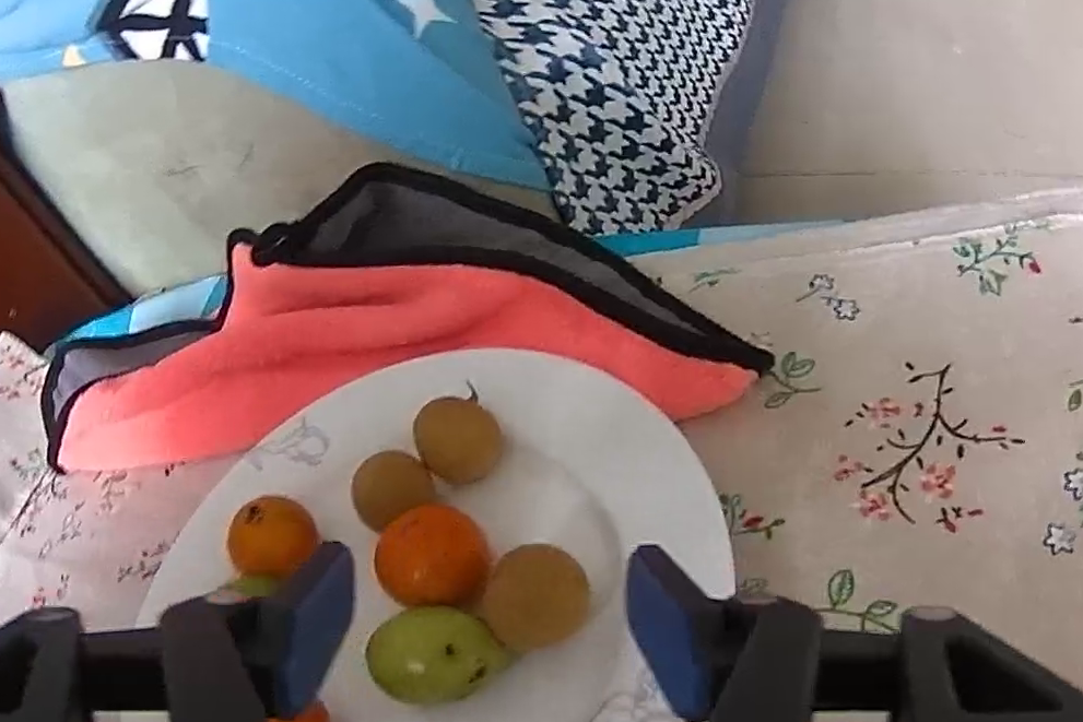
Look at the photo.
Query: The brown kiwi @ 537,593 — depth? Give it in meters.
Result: Roughly 0.20 m.
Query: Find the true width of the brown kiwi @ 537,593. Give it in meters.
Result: Roughly 0.03 m.
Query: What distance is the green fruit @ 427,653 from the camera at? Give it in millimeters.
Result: Roughly 201 mm from the viewpoint.
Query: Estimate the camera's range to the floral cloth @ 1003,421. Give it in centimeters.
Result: The depth is 20 cm.
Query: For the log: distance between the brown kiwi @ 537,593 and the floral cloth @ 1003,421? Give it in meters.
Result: About 0.14 m.
